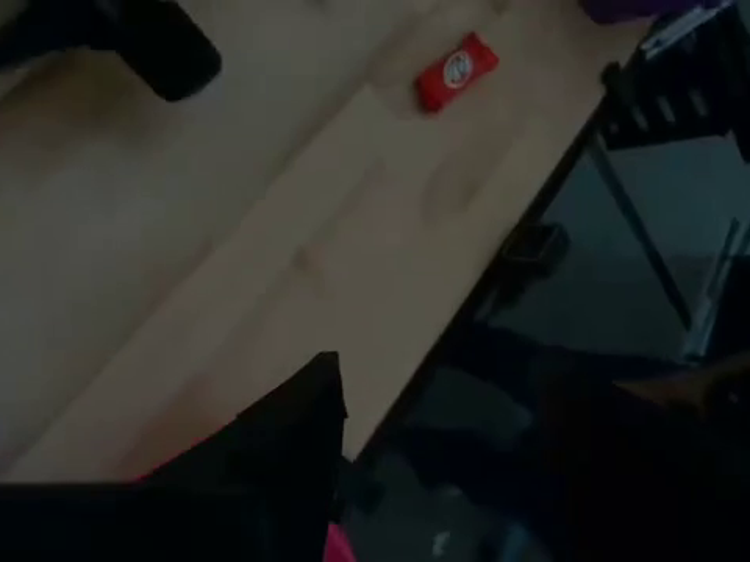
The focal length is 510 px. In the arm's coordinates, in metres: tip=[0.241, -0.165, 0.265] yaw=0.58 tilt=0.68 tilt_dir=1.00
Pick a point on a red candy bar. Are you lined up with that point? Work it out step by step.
Red candy bar: pixel (469, 63)
Spot straight below the gripper: (162, 287)
Error right in the image ~ 0.249 m
Error up in the image ~ 0.181 m
Image right, in the arm's axes = (cos(yaw), sin(yaw)) = (cos(0.58), sin(0.58)) = (0.836, 0.548)
Image up, in the arm's axes = (-sin(yaw), cos(yaw)) = (-0.548, 0.836)
Move = error right * image right + error up * image up = 0.249 * (0.836, 0.548) + 0.181 * (-0.548, 0.836) = (0.109, 0.288) m
Target = tip + move = (0.241, -0.165) + (0.109, 0.288) = (0.350, 0.123) m
Length of the move = sqrt(0.109**2 + 0.288**2) = 0.308 m
Lined up (within 0.02 m)? 0.308 >= 0.02, so no
